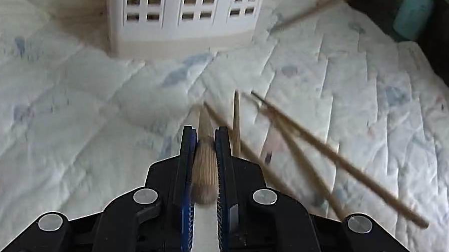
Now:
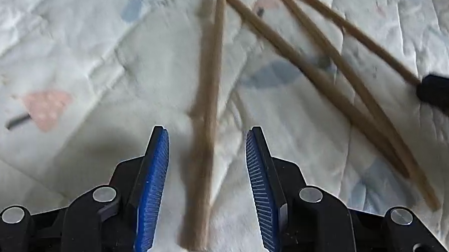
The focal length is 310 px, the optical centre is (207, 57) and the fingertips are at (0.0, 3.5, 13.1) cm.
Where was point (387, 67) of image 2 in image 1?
[371, 193]
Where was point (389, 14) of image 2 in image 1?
[378, 133]
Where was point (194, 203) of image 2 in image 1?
out of view
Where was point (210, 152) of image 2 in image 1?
out of view
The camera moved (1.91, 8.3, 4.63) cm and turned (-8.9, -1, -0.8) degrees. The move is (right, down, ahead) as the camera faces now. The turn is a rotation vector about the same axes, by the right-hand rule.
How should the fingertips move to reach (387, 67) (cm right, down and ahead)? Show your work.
Match in image 1: (371, 193)
Lens distortion: too large to triangulate
Estimated depth: about 20.6 cm
Right of the camera: about 13.7 cm
Down from the camera: about 0.7 cm
Offset = (right, down, depth) - fingertips = (13.7, 0.7, 20.6) - (0.0, 3.5, 13.1) = (13.7, -2.8, 7.5) cm
If I closed now, would that point be between the fingertips? no
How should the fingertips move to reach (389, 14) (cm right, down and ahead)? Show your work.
Match in image 1: (378, 133)
Lens distortion: too large to triangulate
Estimated depth: about 26.6 cm
Right of the camera: about 18.0 cm
Down from the camera: about -4.3 cm
Offset = (right, down, depth) - fingertips = (18.0, -4.3, 26.6) - (0.0, 3.5, 13.1) = (18.0, -7.8, 13.5) cm
If I closed now, would that point be between the fingertips? no
